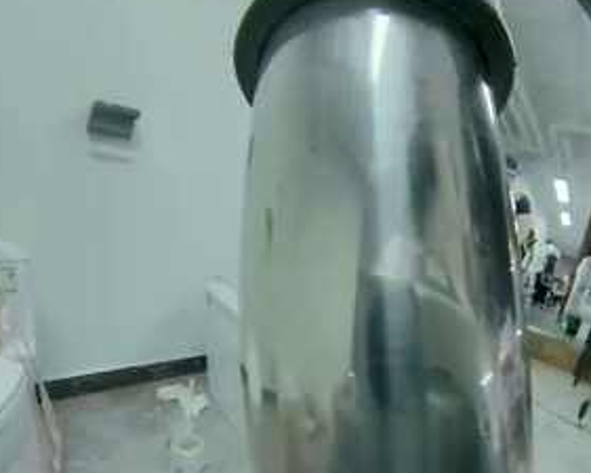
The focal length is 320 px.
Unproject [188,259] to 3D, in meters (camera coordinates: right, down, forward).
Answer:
(-0.476, 0.089, 1.486)

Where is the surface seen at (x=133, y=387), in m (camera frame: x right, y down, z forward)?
(-0.750, 0.603, 1.320)

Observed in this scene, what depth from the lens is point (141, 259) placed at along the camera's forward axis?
1.360 meters

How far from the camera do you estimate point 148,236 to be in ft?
4.484

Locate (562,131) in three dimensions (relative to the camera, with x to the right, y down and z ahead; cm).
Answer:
(274.4, -139.3, 277.4)

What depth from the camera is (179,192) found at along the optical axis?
4.669ft

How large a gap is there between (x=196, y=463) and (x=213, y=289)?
25.36 inches

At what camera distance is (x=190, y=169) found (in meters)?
1.435

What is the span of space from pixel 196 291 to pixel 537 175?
4718mm

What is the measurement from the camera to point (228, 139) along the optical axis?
1.515 meters

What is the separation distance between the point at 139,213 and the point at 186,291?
1.277 ft

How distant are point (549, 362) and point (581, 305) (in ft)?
3.605

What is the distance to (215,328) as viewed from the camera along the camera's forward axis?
1241mm

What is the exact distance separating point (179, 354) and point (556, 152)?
448.0 centimetres

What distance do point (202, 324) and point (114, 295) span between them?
43.2 cm

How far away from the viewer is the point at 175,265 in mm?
1451

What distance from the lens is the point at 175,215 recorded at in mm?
1427

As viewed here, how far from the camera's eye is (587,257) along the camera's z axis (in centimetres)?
306.3
